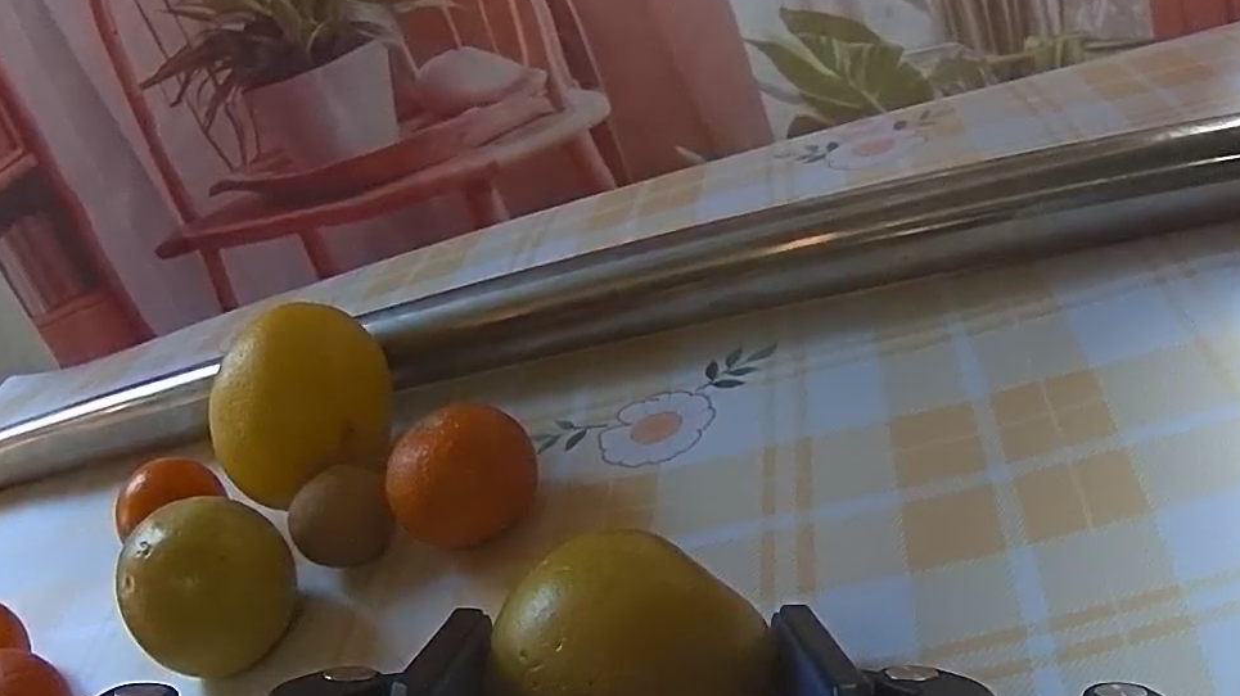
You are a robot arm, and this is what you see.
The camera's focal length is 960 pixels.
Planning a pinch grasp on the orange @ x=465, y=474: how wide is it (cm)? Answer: Probably around 4 cm.
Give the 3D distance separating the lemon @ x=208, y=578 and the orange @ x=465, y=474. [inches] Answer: I'd say 3 in.
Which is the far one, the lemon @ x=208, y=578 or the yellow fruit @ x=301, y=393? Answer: The yellow fruit is further away.
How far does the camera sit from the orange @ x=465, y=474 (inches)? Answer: 9 in or so.
